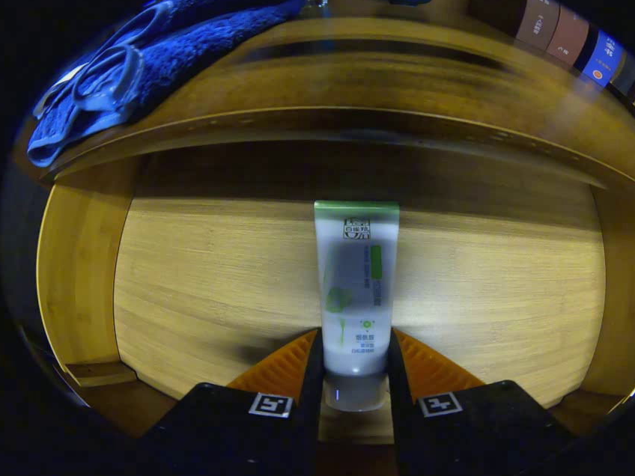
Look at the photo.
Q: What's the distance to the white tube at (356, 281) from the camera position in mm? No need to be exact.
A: 113 mm
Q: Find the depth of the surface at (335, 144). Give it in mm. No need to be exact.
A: 167 mm
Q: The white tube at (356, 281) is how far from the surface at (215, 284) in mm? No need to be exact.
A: 115 mm
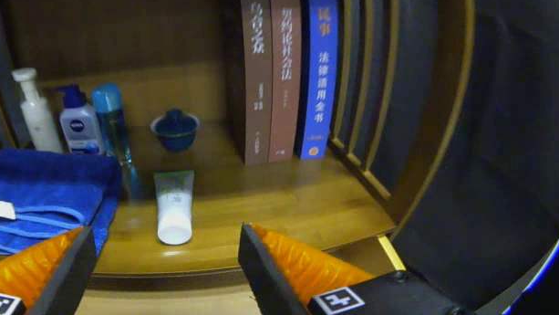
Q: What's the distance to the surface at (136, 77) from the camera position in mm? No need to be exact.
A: 456 mm
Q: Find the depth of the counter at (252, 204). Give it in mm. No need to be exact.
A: 364 mm
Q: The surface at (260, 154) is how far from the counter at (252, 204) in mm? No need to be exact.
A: 95 mm
